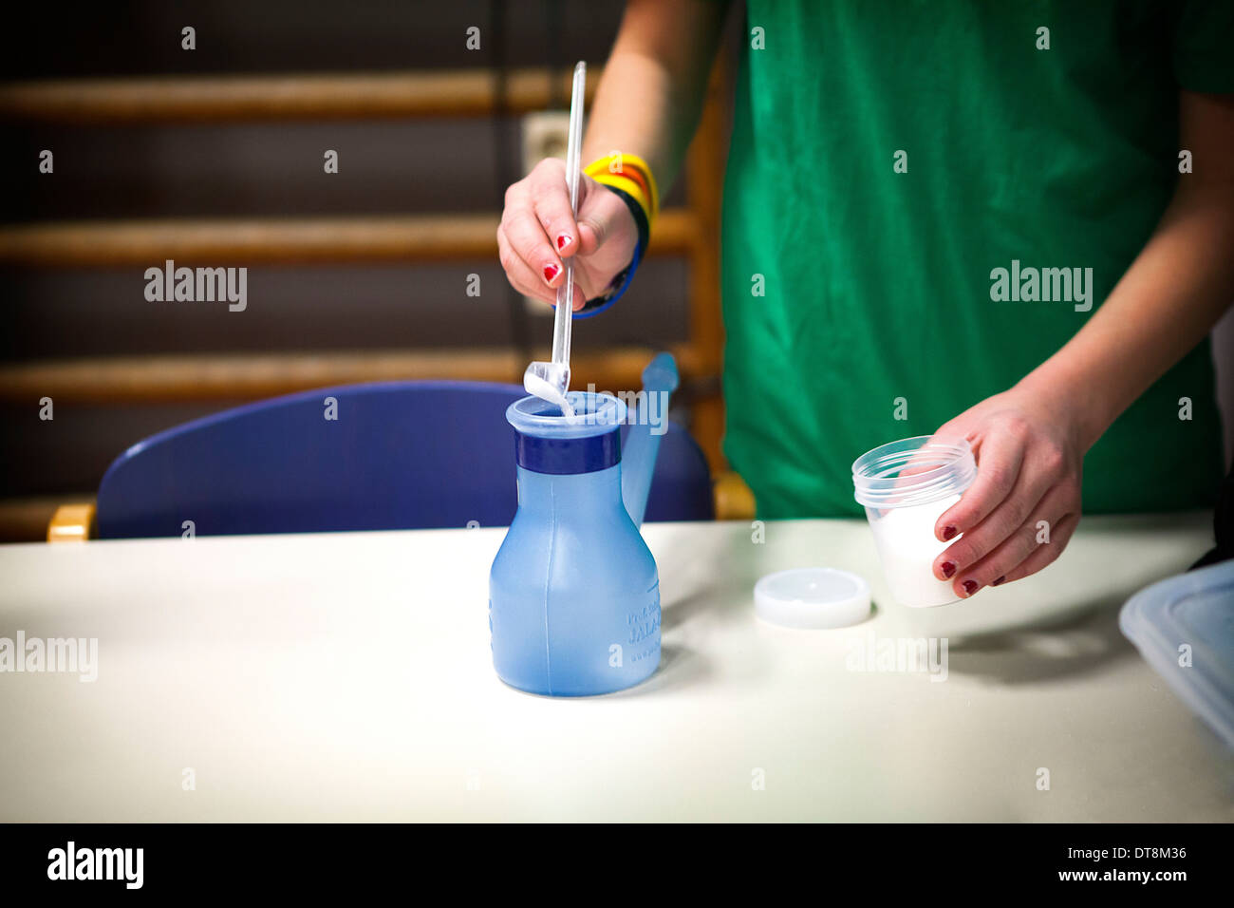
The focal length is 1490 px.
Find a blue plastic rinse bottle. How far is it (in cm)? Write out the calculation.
Pixel: (580, 546)
Edges: (563, 694), (597, 395)
Apparent size = sqrt((597 - 563)**2 + (694 - 395)**2) = 301 px
Physical size ~ 13.8 cm
Distance = focal length * physical size / apparent size = 1490 * 13.8 / 301 = 68.3 cm
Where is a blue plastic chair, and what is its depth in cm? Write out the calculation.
Pixel: (349, 466)
Edges: (102, 481), (700, 451)
Apparent size = sqrt((700 - 102)**2 + (481 - 451)**2) = 599 px
Physical size ~ 39.6 cm
Distance = focal length * physical size / apparent size = 1490 * 39.6 / 599 = 98.5 cm
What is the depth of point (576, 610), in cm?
67.4
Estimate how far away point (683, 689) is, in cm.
71.3
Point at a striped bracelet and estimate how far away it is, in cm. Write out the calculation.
Pixel: (638, 205)
Edges: (609, 305), (633, 155)
Apparent size = sqrt((633 - 609)**2 + (305 - 155)**2) = 152 px
Physical size ~ 8.6 cm
Distance = focal length * physical size / apparent size = 1490 * 8.6 / 152 = 84.3 cm
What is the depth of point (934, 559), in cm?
69.1
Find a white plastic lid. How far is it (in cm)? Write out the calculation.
Pixel: (813, 598)
Edges: (754, 596), (869, 599)
Apparent size = sqrt((869 - 754)**2 + (599 - 596)**2) = 115 px
Physical size ~ 6.0 cm
Distance = focal length * physical size / apparent size = 1490 * 6.0 / 115 = 77.7 cm
